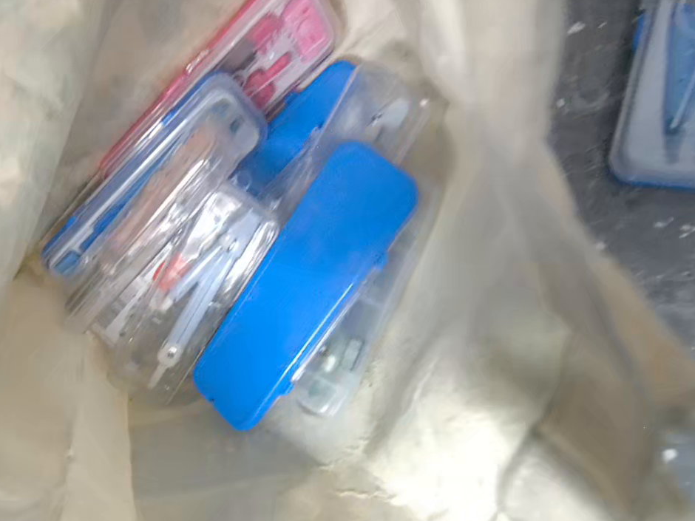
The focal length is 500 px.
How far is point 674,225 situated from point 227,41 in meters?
0.249

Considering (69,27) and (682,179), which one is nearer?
(69,27)

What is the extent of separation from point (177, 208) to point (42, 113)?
0.149 metres

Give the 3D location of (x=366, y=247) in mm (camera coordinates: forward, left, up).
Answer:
(254, -6, 5)

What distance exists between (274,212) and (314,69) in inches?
2.91

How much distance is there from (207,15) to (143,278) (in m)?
0.136

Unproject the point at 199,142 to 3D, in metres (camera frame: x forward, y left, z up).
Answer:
(0.273, 0.083, 0.061)

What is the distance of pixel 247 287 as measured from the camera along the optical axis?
0.269 meters

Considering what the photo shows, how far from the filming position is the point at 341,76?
28.1 centimetres

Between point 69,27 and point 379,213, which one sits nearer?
point 69,27

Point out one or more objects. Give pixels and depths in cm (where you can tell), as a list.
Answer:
- pink case [280, 37]: 27.5 cm
- blue case [302, 284]: 25.7 cm
- clear case [180, 251]

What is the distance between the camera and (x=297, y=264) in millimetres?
258

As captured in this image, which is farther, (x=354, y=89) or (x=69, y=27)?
(x=354, y=89)

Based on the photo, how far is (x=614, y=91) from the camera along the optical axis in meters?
0.324

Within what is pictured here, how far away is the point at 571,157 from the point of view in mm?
321

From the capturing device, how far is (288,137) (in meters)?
0.282

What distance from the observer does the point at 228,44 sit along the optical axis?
271 millimetres

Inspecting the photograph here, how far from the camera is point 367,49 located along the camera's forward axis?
281 mm
